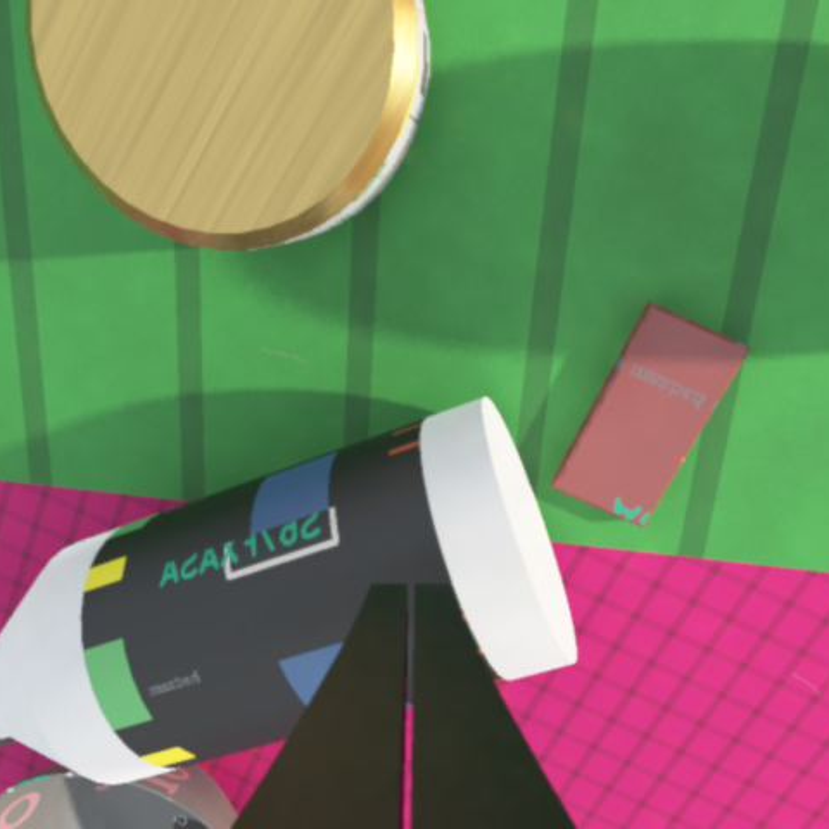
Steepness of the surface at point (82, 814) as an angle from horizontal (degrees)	48
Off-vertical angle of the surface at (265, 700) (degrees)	79
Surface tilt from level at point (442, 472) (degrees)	54
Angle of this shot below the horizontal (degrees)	72
